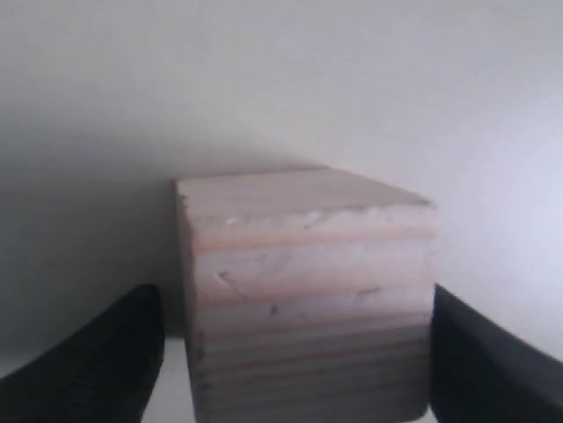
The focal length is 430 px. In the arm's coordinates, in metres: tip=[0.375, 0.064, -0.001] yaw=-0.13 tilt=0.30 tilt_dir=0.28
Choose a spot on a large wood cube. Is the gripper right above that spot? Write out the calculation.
Large wood cube: at (310, 277)
Where the gripper would land: (285, 316)
Offset right in the picture ≈ -0.007 m (measured parallel to the ground, though from here the point appears right of the landing spot)
Offset up in the picture ≈ 0.027 m
Picture right, in the arm's axes = (cos(yaw), sin(yaw)) = (cos(-0.13), sin(-0.13)) = (0.992, -0.130)
Picture up, in the arm's axes = (-sin(yaw), cos(yaw)) = (0.130, 0.992)
Move = offset right × picture right + offset up × picture up = -0.007 × (0.992, -0.130) + 0.027 × (0.130, 0.992) = (-0.003, 0.028) m
Goal = tip + move = (0.375, 0.064) + (-0.003, 0.028) = (0.372, 0.092) m
Length of the move = √((-0.003)² + 0.028²) = 0.028 m
Lined up (within 0.02 m)? 0.028 ≥ 0.02, so no
